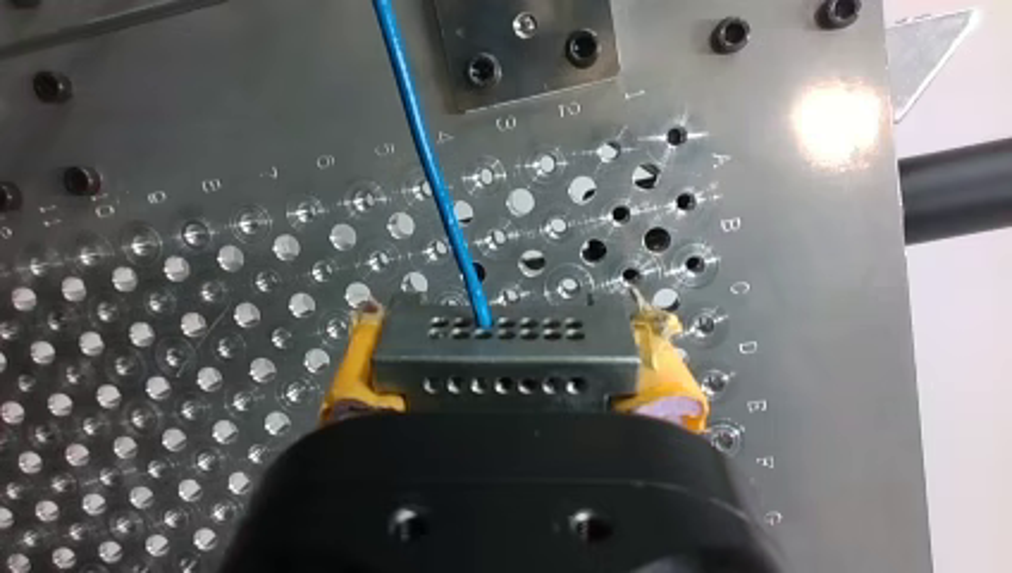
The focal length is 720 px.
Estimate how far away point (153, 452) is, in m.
0.267
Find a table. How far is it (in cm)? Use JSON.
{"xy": [180, 359], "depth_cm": 25.8}
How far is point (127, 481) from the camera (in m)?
0.271
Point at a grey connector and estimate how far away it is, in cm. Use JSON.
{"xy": [502, 342], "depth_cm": 11.6}
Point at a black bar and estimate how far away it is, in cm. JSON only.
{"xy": [955, 194], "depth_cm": 25.1}
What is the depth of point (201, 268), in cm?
24.9
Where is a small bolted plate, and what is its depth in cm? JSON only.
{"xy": [526, 37], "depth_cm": 21.8}
